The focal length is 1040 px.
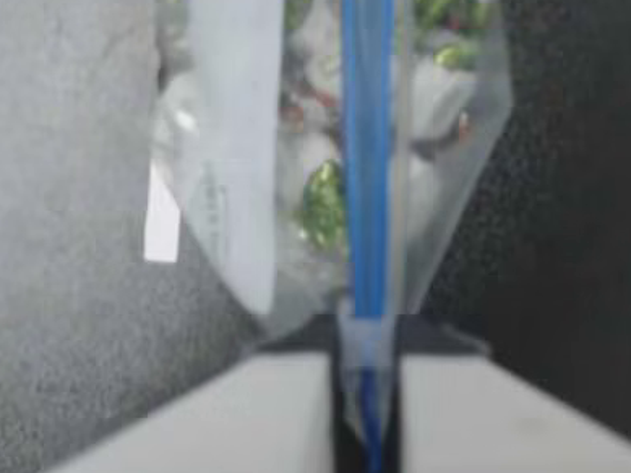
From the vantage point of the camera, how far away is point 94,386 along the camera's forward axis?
0.737ft

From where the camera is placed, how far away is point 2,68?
0.220m

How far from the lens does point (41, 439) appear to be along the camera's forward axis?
0.224 m

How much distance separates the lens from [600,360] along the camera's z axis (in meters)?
0.237

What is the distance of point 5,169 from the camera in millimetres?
221
